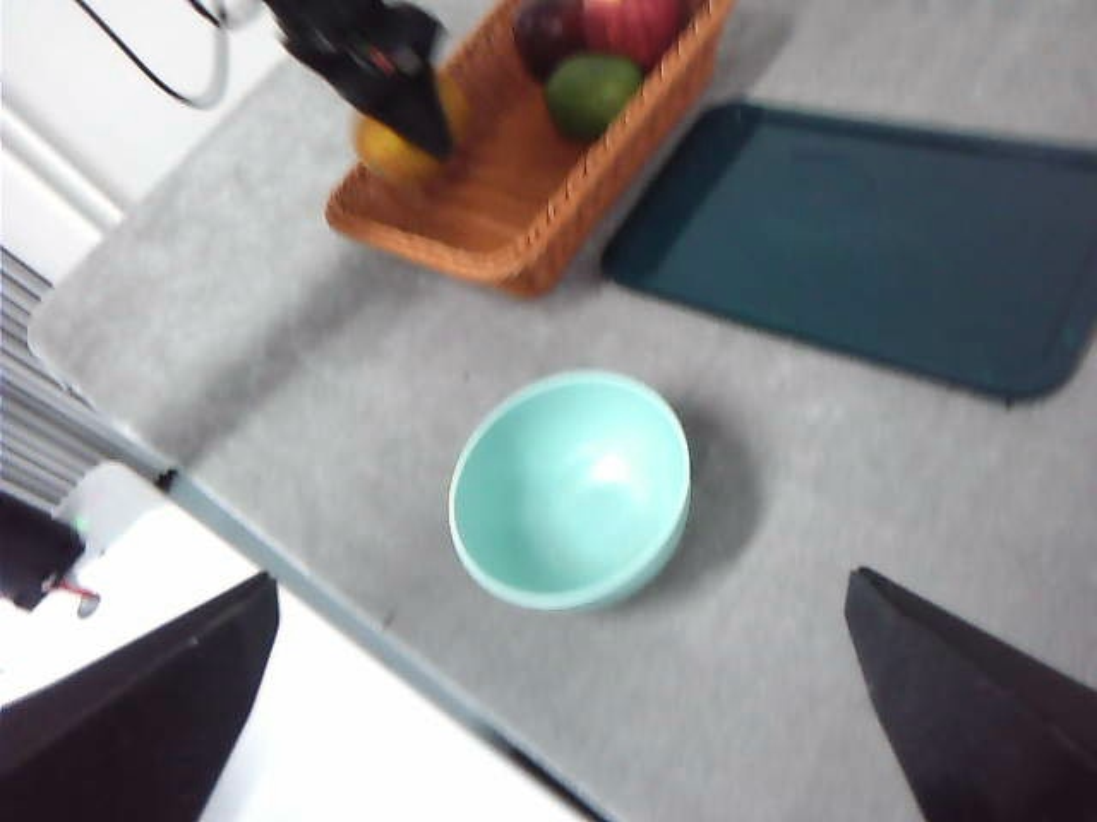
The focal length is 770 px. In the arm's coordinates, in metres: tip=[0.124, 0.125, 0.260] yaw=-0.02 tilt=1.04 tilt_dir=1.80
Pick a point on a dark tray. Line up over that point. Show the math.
Dark tray: pixel (857, 240)
Where the gripper would land: (802, 817)
Offset right in the picture ≈ 0.082 m
Offset up in the picture ≈ 0.282 m
Picture right, in the arm's axes = (cos(yaw), sin(yaw)) = (cos(-0.02), sin(-0.02)) = (1.000, -0.020)
Picture up, in the arm's axes = (-sin(yaw), cos(yaw)) = (0.020, 1.000)
Move = offset right * picture right + offset up * picture up = 0.082 * (1.000, -0.020) + 0.282 * (0.020, 1.000) = (0.088, 0.280) m
New position = tip + move = (0.124, 0.125) + (0.088, 0.280) = (0.212, 0.405) m
Length of the move = sqrt(0.088^2 + 0.280^2) = 0.294 m
Lined up to begin with (within 0.02 m)? 0.294 >= 0.02, so no
